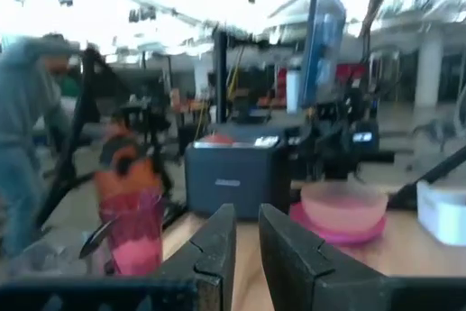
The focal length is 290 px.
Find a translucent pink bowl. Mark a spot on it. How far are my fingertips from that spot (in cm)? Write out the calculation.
Where the fingertips would meet: at (247, 216), depth ≈ 11.0 cm
Translucent pink bowl: at (345, 205), depth ≈ 60.2 cm
Ahead = object depth − fingertip depth = 60.2 − 11.0 = 49.2 cm
Right of the fingertips ≈ 24.8 cm
Down from the fingertips ≈ 6.6 cm
Distance = √(ahead² + right² + down²) = √(49.2² + 24.8² + 6.6²) = 55.5 cm
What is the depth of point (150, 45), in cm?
462.6
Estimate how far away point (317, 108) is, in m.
0.589
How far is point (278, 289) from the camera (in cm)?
8.3
